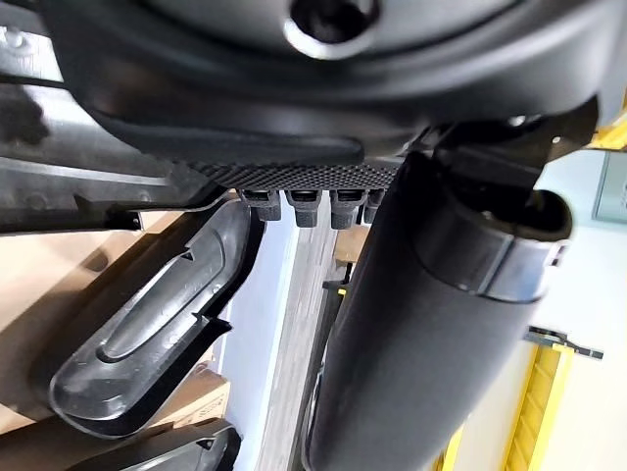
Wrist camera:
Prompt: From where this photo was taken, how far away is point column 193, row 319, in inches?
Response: About 13.2 inches

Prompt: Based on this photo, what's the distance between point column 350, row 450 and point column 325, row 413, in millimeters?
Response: About 13 millimeters

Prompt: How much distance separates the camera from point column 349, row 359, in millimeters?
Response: About 78 millimeters

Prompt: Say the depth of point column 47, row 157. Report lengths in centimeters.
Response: About 20.0 centimeters

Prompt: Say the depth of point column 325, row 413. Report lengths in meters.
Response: About 0.089 meters

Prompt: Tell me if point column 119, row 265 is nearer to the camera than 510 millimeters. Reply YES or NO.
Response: YES

